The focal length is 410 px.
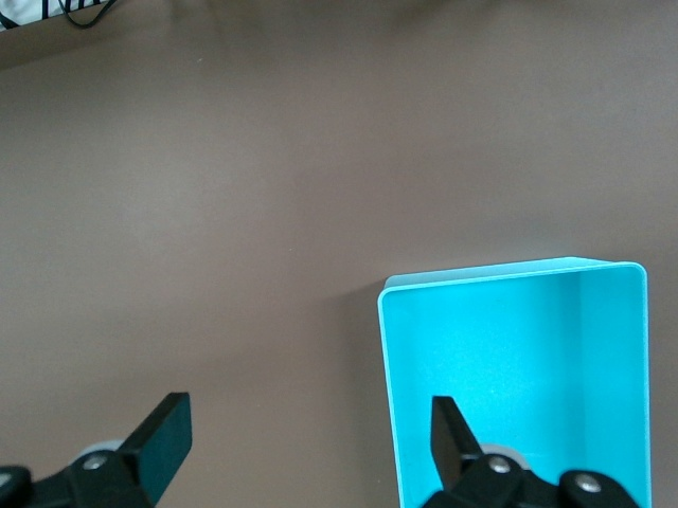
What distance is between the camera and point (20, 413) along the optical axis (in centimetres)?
54.3

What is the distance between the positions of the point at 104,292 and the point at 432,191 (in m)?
0.42

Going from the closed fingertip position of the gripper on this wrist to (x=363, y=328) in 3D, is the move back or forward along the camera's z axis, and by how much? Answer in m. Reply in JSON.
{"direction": "forward", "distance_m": 0.325}

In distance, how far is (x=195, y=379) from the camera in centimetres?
51.6

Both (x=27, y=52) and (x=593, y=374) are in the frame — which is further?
(x=27, y=52)

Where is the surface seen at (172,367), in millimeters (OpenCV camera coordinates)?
(-215, 142, 516)

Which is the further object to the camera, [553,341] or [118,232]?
[118,232]

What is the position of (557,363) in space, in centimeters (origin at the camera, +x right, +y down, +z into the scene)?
(24.8, 12.4, 46.6)

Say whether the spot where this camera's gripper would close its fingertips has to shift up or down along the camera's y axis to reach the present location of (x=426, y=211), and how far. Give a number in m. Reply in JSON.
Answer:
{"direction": "up", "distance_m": 0.110}

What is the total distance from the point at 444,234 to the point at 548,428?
26.0 centimetres

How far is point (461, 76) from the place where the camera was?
1.444 feet

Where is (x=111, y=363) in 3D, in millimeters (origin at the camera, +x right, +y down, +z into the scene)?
(-295, 139, 522)

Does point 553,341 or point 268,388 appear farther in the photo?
point 268,388

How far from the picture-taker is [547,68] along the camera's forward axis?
432 millimetres

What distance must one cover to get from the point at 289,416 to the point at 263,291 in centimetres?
16.3

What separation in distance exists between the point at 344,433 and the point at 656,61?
0.54m

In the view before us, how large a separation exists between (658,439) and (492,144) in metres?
0.39

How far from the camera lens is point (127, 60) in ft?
1.53

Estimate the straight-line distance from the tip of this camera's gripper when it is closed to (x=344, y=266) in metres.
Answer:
0.32

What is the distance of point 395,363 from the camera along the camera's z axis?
47.4 centimetres

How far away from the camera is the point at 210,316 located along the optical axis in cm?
50.2

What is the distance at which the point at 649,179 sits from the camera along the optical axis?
438 mm

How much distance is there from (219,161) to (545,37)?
1.242ft

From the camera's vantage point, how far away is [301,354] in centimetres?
50.0

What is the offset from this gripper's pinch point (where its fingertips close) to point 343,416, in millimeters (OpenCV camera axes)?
(13, 140, 343)
